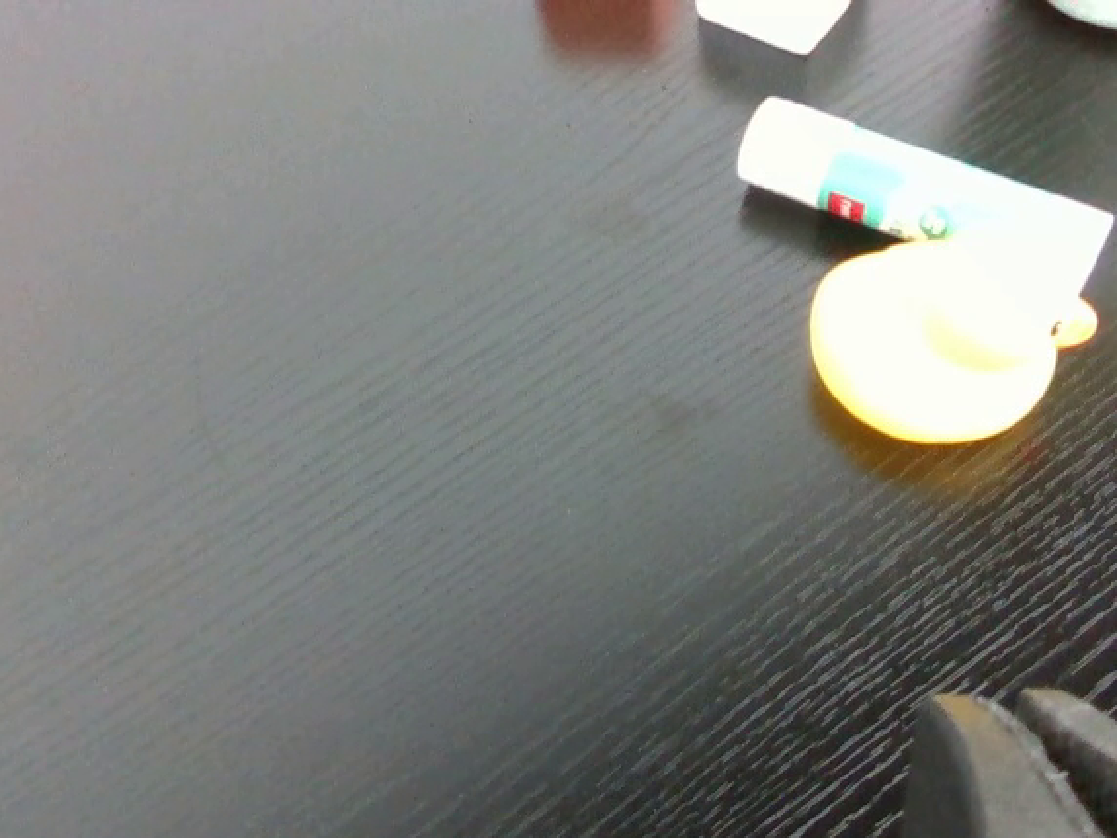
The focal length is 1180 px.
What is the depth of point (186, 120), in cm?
33.3
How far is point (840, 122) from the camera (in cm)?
26.8
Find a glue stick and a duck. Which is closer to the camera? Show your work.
Glue stick: at (912, 194), depth ≈ 25.4 cm
Duck: at (934, 350), depth ≈ 22.8 cm
Compare the depths: 22.8 < 25.4
Answer: duck
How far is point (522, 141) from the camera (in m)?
0.308
